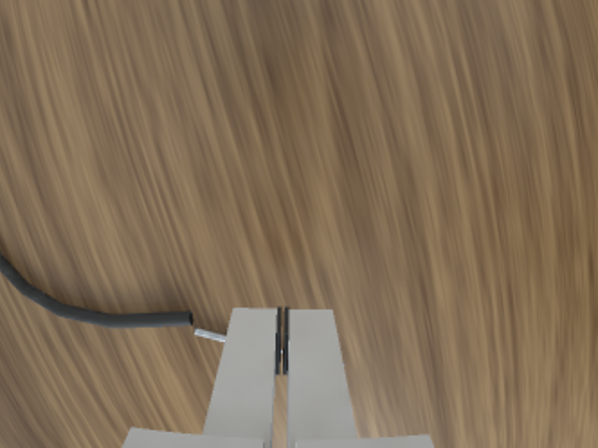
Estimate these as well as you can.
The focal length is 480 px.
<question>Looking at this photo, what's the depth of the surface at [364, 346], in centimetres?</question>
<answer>The depth of the surface at [364, 346] is 17.4 centimetres.</answer>
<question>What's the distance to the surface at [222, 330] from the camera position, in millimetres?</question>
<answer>The surface at [222, 330] has a depth from the camera of 171 millimetres.</answer>
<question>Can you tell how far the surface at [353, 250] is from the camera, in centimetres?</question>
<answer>From the viewpoint of this photo, the surface at [353, 250] is 16.2 centimetres away.</answer>
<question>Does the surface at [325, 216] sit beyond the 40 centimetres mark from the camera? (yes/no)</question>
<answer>no</answer>
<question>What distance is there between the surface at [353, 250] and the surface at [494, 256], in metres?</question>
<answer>The distance separating the surface at [353, 250] and the surface at [494, 256] is roughly 0.052 metres.</answer>
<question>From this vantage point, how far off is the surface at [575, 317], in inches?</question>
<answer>Seen from the camera, the surface at [575, 317] lies at a depth of 6.8 inches.</answer>
